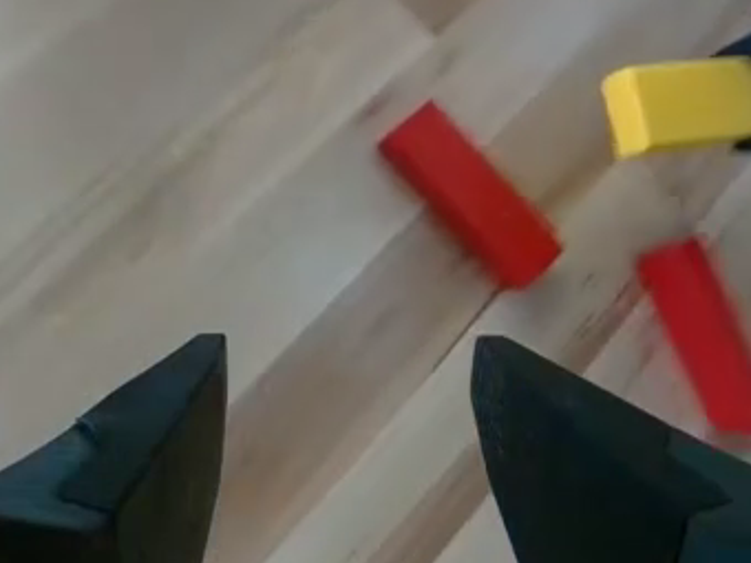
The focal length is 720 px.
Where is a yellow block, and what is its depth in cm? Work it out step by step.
Pixel: (681, 104)
Edge pixels: (709, 60), (721, 141)
Apparent size = √((721 − 709)² + (141 − 60)²) = 82 px
Real size ≈ 2.9 cm
Depth = focal length × real size / apparent size = 720 × 2.9 / 82 = 25.5 cm
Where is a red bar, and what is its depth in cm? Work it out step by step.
Pixel: (495, 221)
Edge pixels: (402, 124), (541, 272)
Apparent size = √((541 − 402)² + (272 − 124)²) = 203 px
Real size ≈ 7.5 cm
Depth = focal length × real size / apparent size = 720 × 7.5 / 203 = 26.6 cm
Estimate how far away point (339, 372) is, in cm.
25.1
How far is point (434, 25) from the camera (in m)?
0.29
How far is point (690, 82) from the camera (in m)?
0.25
